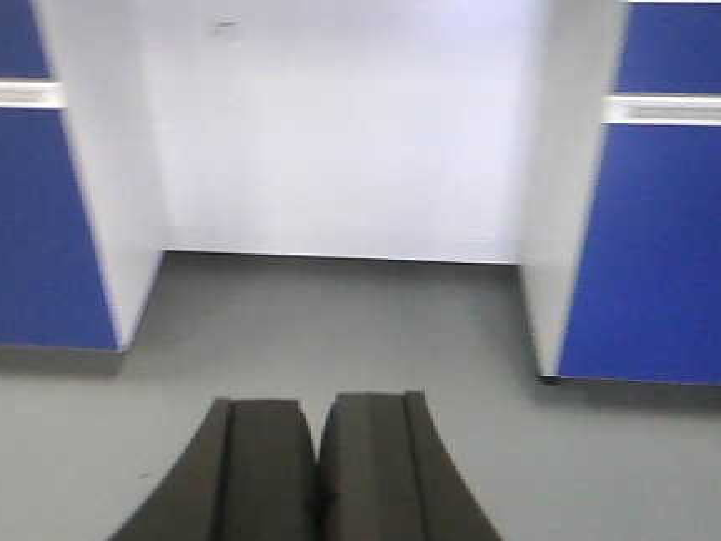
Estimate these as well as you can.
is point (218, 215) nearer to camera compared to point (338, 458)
No.
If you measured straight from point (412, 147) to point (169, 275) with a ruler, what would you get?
0.51 m.
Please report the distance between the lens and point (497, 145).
1.35 m.
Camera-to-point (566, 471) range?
1.17 m.
